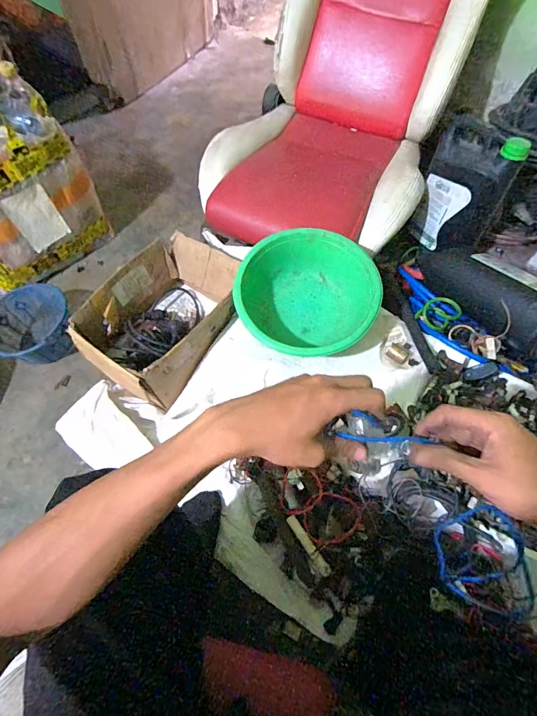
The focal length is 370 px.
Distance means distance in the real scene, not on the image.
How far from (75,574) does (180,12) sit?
71.92 inches

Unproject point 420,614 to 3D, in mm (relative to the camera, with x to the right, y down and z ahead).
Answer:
(253, 428, 615)

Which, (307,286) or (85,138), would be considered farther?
(85,138)

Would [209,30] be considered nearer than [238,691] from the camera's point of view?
No

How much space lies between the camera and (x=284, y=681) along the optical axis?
2.045 ft

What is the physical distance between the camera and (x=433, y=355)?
70.9 centimetres

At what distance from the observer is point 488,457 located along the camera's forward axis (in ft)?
0.95

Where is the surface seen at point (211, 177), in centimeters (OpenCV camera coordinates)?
(-13.8, -43.8, 89.4)

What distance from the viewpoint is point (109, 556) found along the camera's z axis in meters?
0.27

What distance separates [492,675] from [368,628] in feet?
0.60

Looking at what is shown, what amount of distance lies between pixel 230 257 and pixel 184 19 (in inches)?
48.90

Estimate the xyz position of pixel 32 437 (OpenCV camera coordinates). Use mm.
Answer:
(-506, 170, 793)

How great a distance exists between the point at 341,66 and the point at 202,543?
118.8 cm

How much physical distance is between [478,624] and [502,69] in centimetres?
131.9

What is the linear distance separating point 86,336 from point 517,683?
890 mm

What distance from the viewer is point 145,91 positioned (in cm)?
140.2

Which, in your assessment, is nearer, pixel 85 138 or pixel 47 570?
pixel 47 570

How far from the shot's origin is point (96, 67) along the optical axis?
123.7cm

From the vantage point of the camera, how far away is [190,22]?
1.42m

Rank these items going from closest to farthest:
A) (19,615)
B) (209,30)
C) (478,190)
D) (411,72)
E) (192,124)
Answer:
(19,615) < (478,190) < (411,72) < (192,124) < (209,30)

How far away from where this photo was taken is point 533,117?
0.79m

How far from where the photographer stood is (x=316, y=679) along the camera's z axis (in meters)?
0.62

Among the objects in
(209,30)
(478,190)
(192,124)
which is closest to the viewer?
(478,190)
